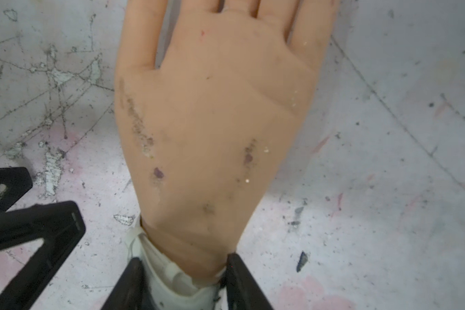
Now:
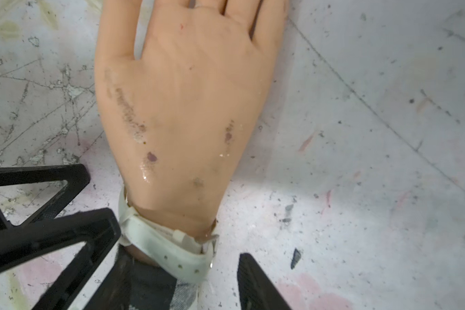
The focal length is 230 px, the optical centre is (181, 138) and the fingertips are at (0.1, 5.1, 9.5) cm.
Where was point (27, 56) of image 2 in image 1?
[1, 32]
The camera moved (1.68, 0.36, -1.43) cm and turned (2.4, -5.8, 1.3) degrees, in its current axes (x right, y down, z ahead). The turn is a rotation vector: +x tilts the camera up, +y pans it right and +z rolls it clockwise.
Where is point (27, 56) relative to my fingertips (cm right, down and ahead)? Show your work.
In image 1: (1, 32)
Lens distortion: small
Without the rotation = (1, 32) rotated by (-2.4, 5.8, -1.3) degrees = (36, 54)
Disparity in x = 36 − 27 = 9 px, too small to triangulate
Depth by eye ≈ 18.1 cm
Right of the camera ≈ -12.2 cm
Down from the camera ≈ -6.0 cm
From the fingertips = (right, down, depth) − fingertips = (-12.2, -6.0, 18.1) − (0.1, 5.1, 9.5) = (-12.3, -11.1, 8.6) cm
Between the fingers? no
